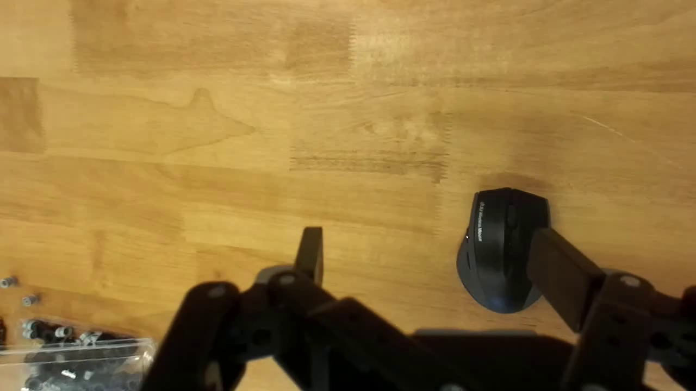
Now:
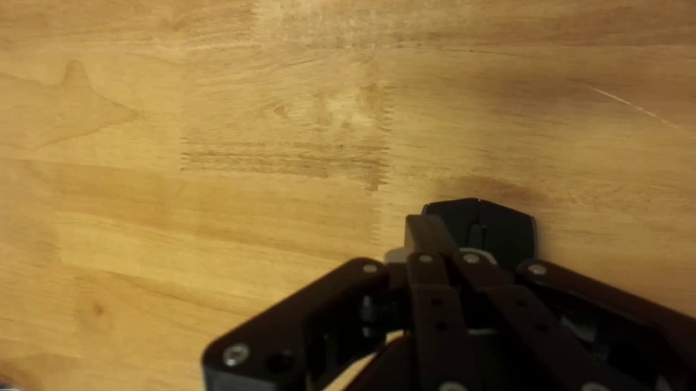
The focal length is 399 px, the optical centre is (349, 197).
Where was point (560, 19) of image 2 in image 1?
[564, 73]
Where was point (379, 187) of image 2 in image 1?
[441, 180]
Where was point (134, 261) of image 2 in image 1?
[249, 237]
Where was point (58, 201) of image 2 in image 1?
[184, 194]
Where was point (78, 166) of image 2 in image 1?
[202, 167]
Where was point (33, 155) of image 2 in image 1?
[162, 159]
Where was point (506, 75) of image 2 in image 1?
[529, 107]
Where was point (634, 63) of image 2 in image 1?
[609, 101]
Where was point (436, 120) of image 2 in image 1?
[481, 136]
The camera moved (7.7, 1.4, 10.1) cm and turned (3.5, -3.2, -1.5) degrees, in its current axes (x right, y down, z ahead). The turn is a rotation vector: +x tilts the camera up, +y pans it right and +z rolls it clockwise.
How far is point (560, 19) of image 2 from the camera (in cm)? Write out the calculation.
In image 1: (564, 73)
Lens distortion: small
Corrected for the turn = (564, 73) rotated by (-3.5, 3.2, 1.5) degrees = (593, 102)
Parallax in y = 102 − 19 = 83 px
Pixels from centre = 102 − 197 = -95 px
Depth = (focal length × move down − pixels from centre × move ahead) ÷ parallax = (399 × 1.4 − (-95) × 10.1) ÷ 83 = (558.6 − (-959.5)) ÷ 83 = 1518.1 ÷ 83 = 18.3 cm
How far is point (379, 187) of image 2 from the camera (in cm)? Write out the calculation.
In image 1: (441, 180)
Lens distortion: small
Corrected for the turn = (441, 180) rotated by (-3.5, 3.2, 1.5) degrees = (465, 207)
Parallax in x = 465 − 379 = 86 px
Pixels from centre = 465 − 349 = 116 px
Depth = (focal length × move right − pixels from centre × move ahead) ÷ parallax = (399 × 7.7 − 116 × 10.1) ÷ 86 = (3072.3 − 1171.6) ÷ 86 = 1900.7 ÷ 86 = 22.1 cm
